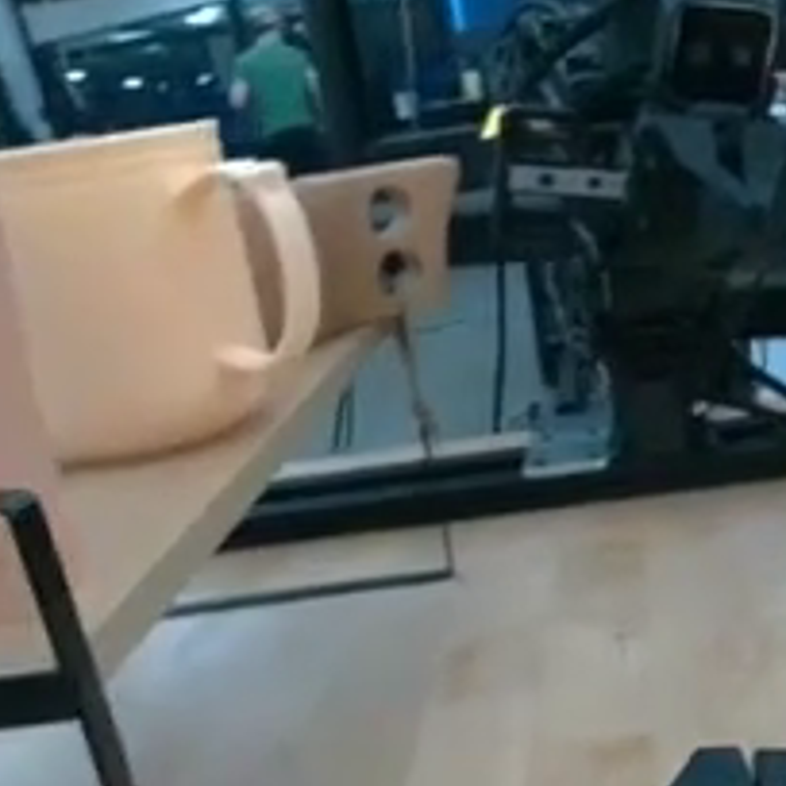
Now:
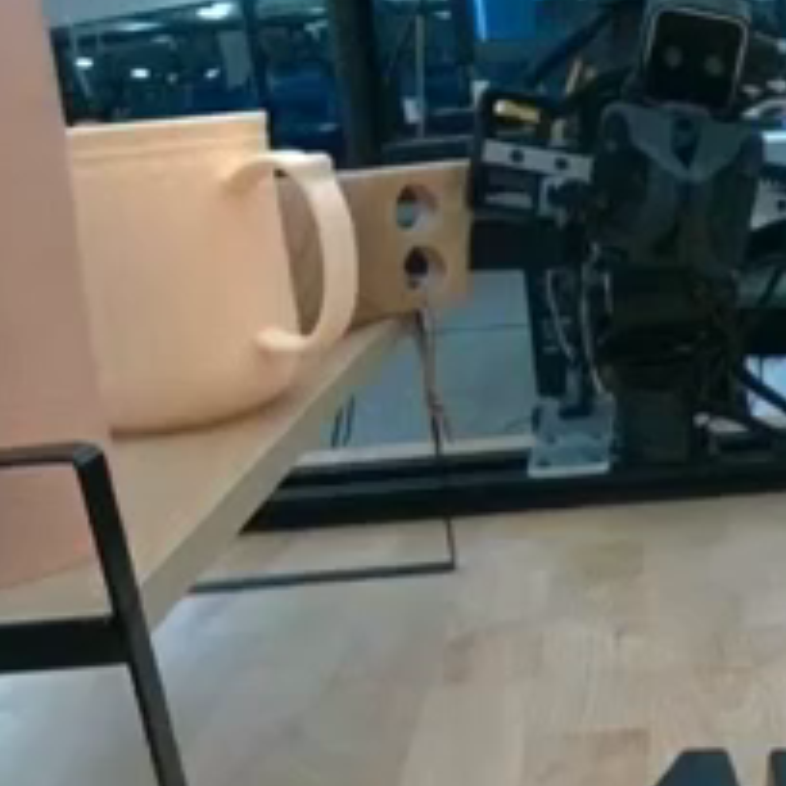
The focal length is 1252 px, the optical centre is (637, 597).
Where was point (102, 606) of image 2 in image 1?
[47, 661]
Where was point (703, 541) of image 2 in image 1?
[705, 534]
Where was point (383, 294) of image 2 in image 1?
[356, 302]
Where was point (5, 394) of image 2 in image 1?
out of view
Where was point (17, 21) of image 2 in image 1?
out of view
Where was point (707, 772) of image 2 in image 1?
on the gripper
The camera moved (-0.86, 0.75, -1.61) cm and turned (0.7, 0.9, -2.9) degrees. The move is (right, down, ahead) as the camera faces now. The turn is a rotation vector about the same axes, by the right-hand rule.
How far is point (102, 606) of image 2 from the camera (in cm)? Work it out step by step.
Match in image 1: (47, 661)
Lens distortion: small
Without the rotation = (47, 661) rotated by (-0.7, -0.9, 2.9) degrees = (20, 646)
Disparity in x = 20 - 102 = -82 px
Pixels from centre = 20 - 637 = -617 px
Depth = (focal length * move right - pixels from centre * move ahead) / disparity = (1252 * (-0.86) - (-617) * (-1.61)) / (-82) = (-1076.72 - 993.37) / (-82) = -2070.09 / (-82) = 25.2 cm
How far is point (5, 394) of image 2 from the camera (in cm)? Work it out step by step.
Match in image 1: out of view, so can't triangulate
Estimated depth: about 26.0 cm
